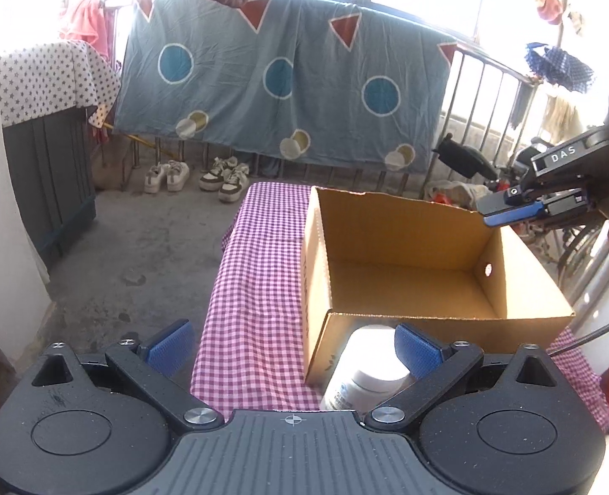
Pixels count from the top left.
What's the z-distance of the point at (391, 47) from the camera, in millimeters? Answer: Approximately 1244 millimeters.
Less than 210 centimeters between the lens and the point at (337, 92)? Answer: Yes
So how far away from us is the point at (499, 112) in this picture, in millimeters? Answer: 1443 millimeters, roughly.
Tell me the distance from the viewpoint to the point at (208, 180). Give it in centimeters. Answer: About 143.5 centimeters.
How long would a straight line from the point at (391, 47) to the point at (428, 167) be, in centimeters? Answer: My estimate is 67.4 centimeters.
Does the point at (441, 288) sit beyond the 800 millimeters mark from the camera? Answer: No
